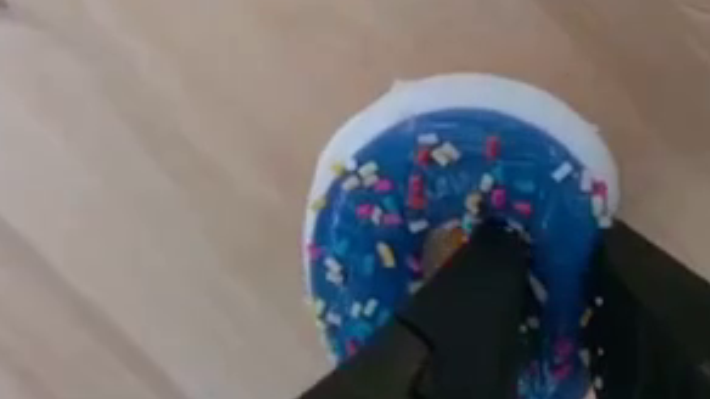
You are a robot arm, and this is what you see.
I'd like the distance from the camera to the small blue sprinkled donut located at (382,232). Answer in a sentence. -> Relative to the camera, the small blue sprinkled donut located at (382,232) sits at a depth of 101 millimetres.
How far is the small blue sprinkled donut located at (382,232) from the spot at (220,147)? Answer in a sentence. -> The Euclidean distance from the small blue sprinkled donut located at (382,232) to the spot at (220,147) measures 44 millimetres.
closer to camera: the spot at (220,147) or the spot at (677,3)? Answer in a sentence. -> Between the spot at (220,147) and the spot at (677,3), the one that comes first in depth is the spot at (677,3).
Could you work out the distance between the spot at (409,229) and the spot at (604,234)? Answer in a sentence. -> distance from the spot at (409,229) to the spot at (604,234) is roughly 24 millimetres
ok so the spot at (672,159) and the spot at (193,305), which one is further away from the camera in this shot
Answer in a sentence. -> Between the spot at (672,159) and the spot at (193,305), the one lying at greater depth is the spot at (193,305).
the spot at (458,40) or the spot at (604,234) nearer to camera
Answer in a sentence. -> For the spot at (458,40) versus the spot at (604,234), closer to the camera is the spot at (604,234).
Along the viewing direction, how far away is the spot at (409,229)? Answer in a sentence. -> Looking through the camera, the spot at (409,229) is about 100 millimetres away.
